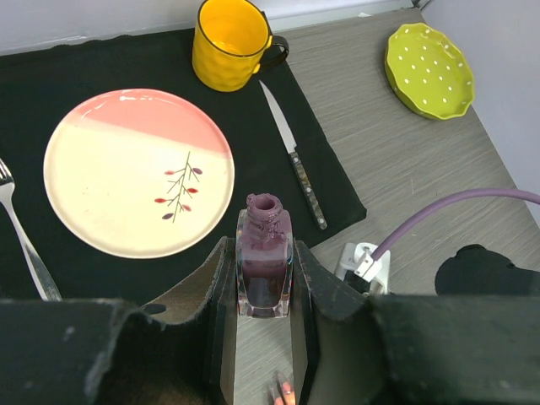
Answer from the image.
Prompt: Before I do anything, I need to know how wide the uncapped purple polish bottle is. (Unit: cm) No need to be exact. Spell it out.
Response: Two centimetres

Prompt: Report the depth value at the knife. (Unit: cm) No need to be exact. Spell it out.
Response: Forty-six centimetres

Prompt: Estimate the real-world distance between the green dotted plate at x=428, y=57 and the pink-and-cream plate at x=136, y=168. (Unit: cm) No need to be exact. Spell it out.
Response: Fifty-six centimetres

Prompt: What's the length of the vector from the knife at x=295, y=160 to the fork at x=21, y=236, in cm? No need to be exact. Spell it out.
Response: Thirty-three centimetres

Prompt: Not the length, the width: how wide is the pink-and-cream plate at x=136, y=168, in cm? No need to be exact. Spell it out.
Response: Twenty-one centimetres

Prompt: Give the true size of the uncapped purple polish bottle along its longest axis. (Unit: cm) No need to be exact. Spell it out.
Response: Five centimetres

